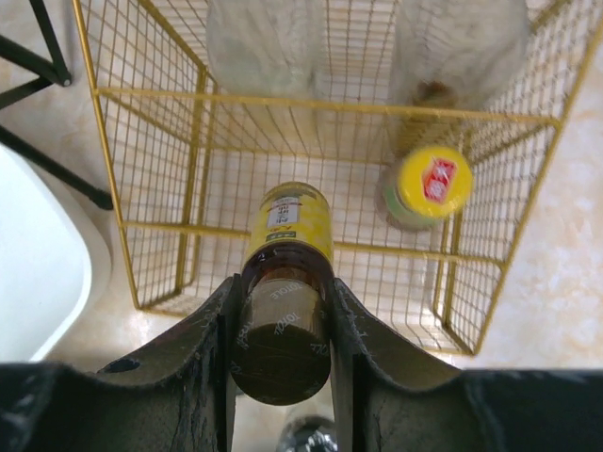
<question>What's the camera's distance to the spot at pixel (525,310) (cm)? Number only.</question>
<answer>39.8</answer>
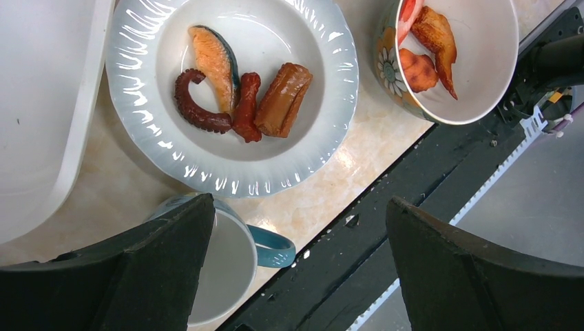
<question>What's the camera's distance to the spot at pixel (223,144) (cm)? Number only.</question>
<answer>26.9</answer>
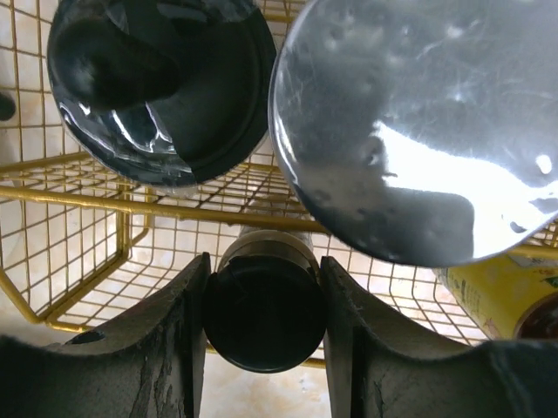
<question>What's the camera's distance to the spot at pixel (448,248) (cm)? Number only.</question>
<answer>6.6</answer>
